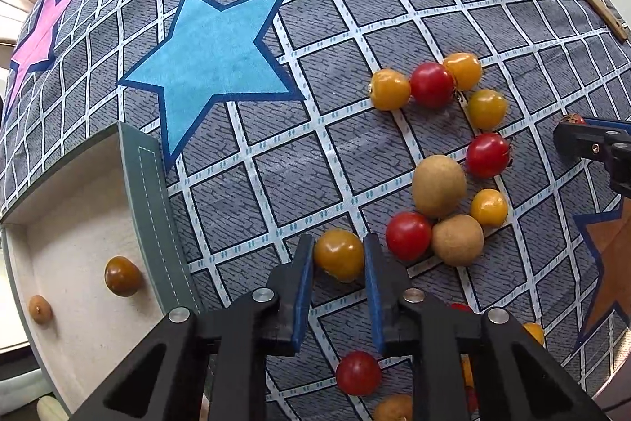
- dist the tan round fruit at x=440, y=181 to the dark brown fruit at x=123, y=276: 6 inches
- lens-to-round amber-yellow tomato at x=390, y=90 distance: 5 inches
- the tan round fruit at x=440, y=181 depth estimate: 4 inches
